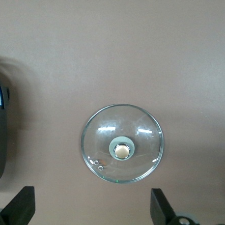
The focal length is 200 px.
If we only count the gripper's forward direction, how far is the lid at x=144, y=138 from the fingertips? Looks like 40.8 centimetres.
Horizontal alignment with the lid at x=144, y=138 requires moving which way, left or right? The answer is right.
